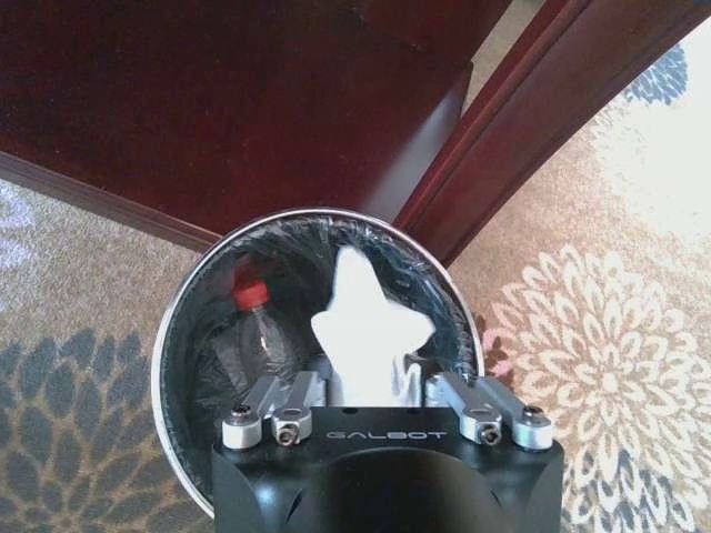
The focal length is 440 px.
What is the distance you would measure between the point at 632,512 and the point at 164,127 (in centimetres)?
85.5

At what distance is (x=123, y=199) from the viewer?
0.494m

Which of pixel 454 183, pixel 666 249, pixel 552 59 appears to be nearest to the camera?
pixel 552 59

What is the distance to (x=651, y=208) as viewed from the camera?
0.888 metres

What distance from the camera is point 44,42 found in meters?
0.527

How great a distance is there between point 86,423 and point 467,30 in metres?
0.740

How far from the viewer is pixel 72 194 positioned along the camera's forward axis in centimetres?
51.6

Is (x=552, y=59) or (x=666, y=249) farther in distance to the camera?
(x=666, y=249)

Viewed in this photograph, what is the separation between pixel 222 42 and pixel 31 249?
368mm

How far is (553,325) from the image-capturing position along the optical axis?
714mm

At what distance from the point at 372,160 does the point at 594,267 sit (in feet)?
1.542

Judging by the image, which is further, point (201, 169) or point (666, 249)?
point (666, 249)

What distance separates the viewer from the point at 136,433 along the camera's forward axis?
1.593 ft

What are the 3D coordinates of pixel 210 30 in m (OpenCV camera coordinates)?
(-0.197, -0.336, 0.607)

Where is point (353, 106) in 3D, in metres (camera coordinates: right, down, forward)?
(0.004, -0.240, 0.638)

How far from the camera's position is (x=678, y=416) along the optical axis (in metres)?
0.730

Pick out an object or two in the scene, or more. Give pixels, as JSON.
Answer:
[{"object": "red cap", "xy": [251, 293]}, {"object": "trash bin", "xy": [302, 322]}, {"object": "crumpled white paper scrap", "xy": [367, 328]}]

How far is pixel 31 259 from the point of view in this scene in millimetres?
511
